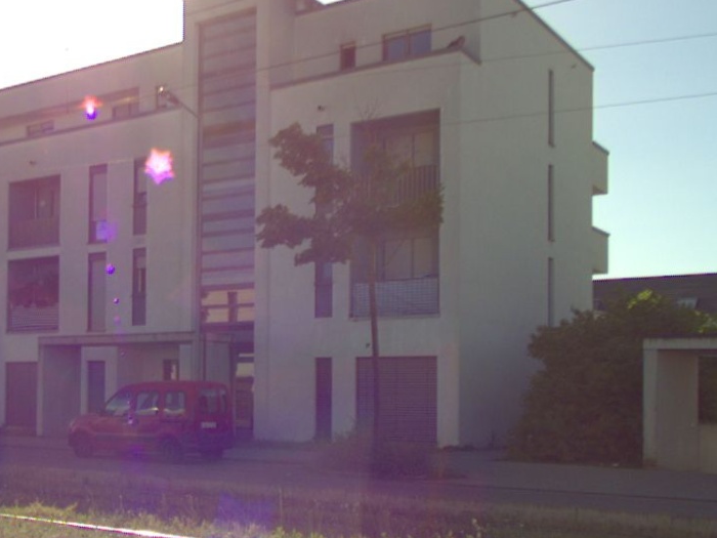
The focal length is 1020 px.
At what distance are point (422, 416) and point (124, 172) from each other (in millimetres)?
12298

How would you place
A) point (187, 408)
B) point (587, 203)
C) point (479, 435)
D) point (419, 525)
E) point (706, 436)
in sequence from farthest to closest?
point (587, 203) → point (479, 435) → point (706, 436) → point (187, 408) → point (419, 525)

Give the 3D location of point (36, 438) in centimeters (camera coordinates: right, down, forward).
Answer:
(-926, 475, 2853)

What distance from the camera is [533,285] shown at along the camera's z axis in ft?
105

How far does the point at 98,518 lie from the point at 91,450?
11.4 m

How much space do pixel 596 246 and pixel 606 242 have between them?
1.15 metres

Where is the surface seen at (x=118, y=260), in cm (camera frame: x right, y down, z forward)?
(-751, -31, 3180)

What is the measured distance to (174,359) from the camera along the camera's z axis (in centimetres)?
3216

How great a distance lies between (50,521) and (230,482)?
6305 mm

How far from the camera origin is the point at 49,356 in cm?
2897

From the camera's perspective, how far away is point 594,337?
25.5m

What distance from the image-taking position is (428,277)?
2825 cm

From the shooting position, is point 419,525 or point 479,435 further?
point 479,435

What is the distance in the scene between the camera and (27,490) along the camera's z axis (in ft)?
46.6

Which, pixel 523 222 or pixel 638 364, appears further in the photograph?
pixel 523 222

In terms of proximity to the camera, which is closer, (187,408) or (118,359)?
(187,408)

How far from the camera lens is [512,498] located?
15769mm

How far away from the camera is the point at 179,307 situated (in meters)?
30.5

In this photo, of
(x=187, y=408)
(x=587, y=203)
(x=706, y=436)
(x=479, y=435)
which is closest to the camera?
(x=187, y=408)

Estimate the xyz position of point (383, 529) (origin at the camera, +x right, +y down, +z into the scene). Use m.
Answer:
(0.26, 2.58, 10.60)

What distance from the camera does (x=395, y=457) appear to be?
62.5ft

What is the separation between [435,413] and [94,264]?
1233cm

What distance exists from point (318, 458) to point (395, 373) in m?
5.01
